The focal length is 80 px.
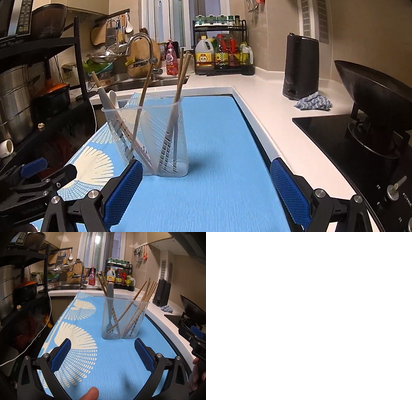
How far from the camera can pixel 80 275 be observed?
0.963 meters

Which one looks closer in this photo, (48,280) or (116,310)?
(116,310)

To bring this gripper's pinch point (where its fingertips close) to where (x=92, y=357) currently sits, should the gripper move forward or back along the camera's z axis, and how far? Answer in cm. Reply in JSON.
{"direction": "forward", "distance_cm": 7.5}

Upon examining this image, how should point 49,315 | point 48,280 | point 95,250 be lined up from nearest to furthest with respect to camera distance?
point 49,315
point 48,280
point 95,250

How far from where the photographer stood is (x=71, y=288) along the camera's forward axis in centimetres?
102.4

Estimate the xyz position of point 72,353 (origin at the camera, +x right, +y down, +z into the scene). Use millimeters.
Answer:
(-90, 111, 206)

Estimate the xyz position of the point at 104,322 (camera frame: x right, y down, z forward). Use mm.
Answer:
(4, 21, 258)

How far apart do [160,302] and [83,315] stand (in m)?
0.621

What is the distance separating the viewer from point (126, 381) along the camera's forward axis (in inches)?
5.62

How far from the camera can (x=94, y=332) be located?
30.3cm

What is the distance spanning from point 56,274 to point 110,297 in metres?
1.075

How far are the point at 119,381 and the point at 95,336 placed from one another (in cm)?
17.8

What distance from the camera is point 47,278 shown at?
812 mm

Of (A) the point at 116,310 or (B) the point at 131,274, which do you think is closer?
(A) the point at 116,310

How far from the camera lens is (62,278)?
104.3 cm

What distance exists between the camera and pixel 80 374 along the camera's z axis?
154 mm

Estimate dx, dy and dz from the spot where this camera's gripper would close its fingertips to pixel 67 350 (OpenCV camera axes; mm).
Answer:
(-50, 13, -36)

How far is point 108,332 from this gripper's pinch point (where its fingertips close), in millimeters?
146

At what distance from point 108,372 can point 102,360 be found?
0.136 feet

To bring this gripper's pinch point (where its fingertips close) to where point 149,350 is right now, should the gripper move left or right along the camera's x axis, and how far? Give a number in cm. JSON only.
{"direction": "right", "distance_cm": 5.6}

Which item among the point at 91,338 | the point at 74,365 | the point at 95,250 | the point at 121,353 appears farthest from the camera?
the point at 95,250

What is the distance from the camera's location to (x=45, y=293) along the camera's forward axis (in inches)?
22.77

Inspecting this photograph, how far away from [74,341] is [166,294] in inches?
29.24

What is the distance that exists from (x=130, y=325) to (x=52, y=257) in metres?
1.459

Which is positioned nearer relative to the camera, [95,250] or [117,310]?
[117,310]

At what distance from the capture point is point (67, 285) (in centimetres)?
105.7

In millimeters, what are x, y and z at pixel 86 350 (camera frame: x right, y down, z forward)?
(-51, 106, 227)
